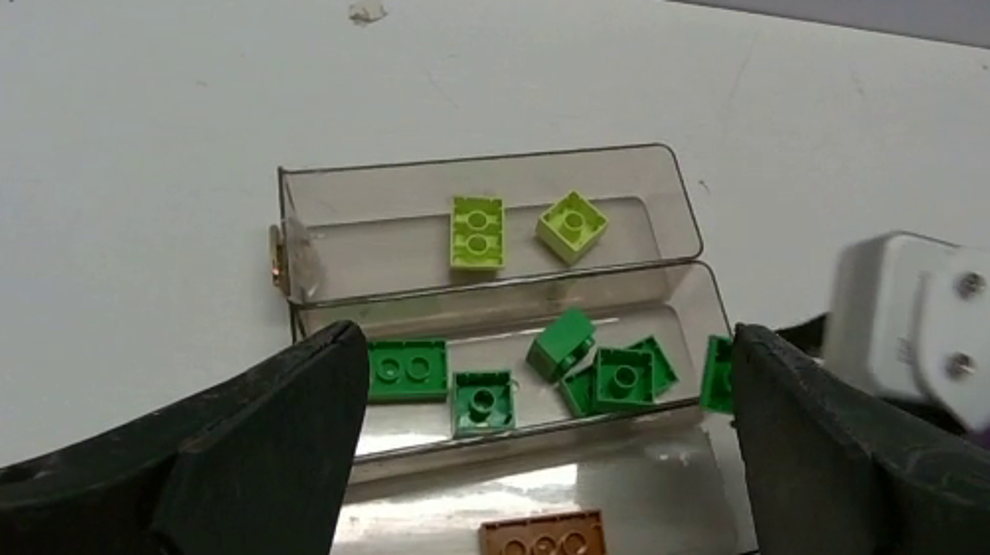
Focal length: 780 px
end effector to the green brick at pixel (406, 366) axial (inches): 5.5
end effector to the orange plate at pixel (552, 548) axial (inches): 2.2
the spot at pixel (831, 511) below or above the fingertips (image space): below
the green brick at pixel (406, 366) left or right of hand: left
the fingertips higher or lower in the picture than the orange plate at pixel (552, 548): higher
